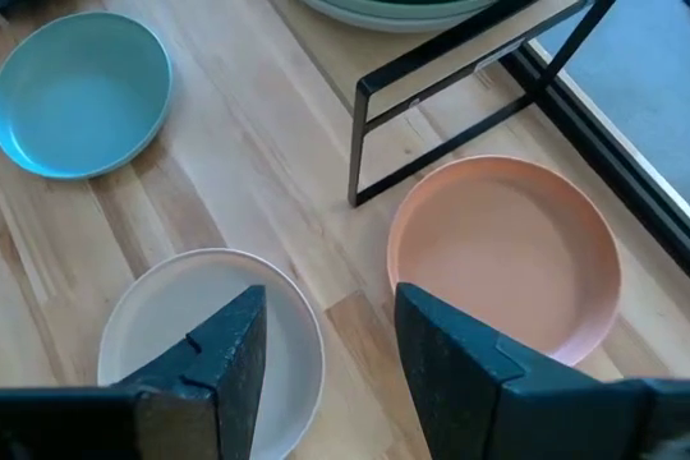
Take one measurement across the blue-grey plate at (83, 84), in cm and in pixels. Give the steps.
Actual size: about 18.7 cm
Edge pixels: (15, 162), (148, 29)
Apparent size = sqrt((148 - 15)^2 + (162 - 29)^2) = 188 px
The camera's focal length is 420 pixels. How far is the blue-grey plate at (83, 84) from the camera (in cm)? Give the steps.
Depth = focal length * actual size / apparent size = 420 * 18.7 / 188 = 41.8 cm
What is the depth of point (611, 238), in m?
0.337
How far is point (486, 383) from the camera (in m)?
0.065
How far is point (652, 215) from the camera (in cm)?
34.8
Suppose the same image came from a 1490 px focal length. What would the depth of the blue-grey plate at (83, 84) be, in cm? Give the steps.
Depth = focal length * actual size / apparent size = 1490 * 18.7 / 188 = 148.2 cm
